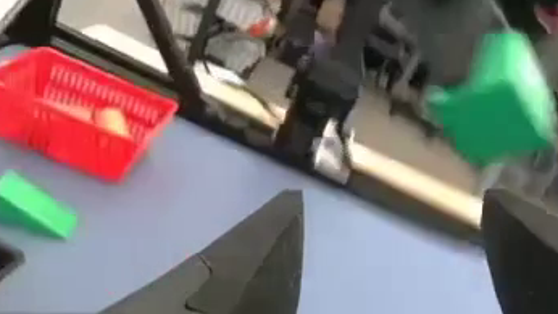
If a person has spotted the small green block at column 23, row 206, is looking leftward in the picture the right advice for finding the long green cuboid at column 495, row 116? Answer: no
Tap the long green cuboid on its left side, camera view. Does the long green cuboid end up farther or closer, relative to the small green block at column 23, row 206? Answer: farther
For an observer way out past the long green cuboid and the small green block at column 23, row 206, facing the camera, which would be the foreground object, the long green cuboid or the small green block at column 23, row 206? Answer: the small green block
